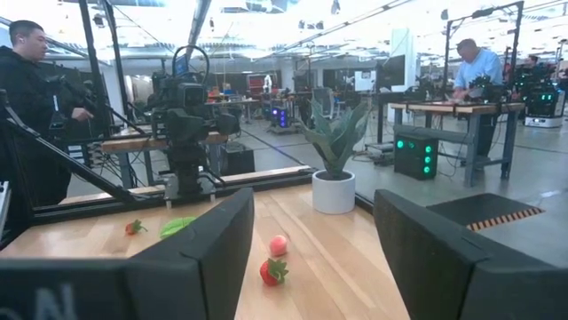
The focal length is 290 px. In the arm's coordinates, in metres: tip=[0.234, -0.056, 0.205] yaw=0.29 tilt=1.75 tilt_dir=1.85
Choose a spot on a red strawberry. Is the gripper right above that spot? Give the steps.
Red strawberry: pixel (272, 268)
Spot straight below the gripper: below the picture
Gap right in the picture ≈ -0.035 m
Gap up in the picture ≈ 0.264 m
Picture right, in the arm's axes = (cos(yaw), sin(yaw)) = (cos(0.29), sin(0.29)) = (0.958, 0.286)
Picture up, in the arm's axes = (-sin(yaw), cos(yaw)) = (-0.286, 0.958)
Move = gap right × picture right + gap up × picture up = -0.035 × (0.958, 0.286) + 0.264 × (-0.286, 0.958) = (-0.109, 0.243) m
New position = tip + move = (0.234, -0.056) + (-0.109, 0.243) = (0.125, 0.187) m
Length of the move = √((-0.109)² + 0.243²) = 0.266 m
Lined up (within 0.02 m)? 0.266 ≥ 0.02, so no
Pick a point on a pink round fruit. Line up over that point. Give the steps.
Pink round fruit: pixel (279, 241)
Spot straight below the gripper: below the picture
Gap right in the picture ≈ -0.028 m
Gap up in the picture ≈ 0.344 m
Picture right, in the arm's axes = (cos(yaw), sin(yaw)) = (cos(0.29), sin(0.29)) = (0.958, 0.286)
Picture up, in the arm's axes = (-sin(yaw), cos(yaw)) = (-0.286, 0.958)
Move = gap right × picture right + gap up × picture up = -0.028 × (0.958, 0.286) + 0.344 × (-0.286, 0.958) = (-0.125, 0.322) m
New position = tip + move = (0.234, -0.056) + (-0.125, 0.322) = (0.109, 0.266) m
Length of the move = √((-0.125)² + 0.322²) = 0.345 m
Already lined up (within 0.02 m)? 0.345 ≥ 0.02, so no
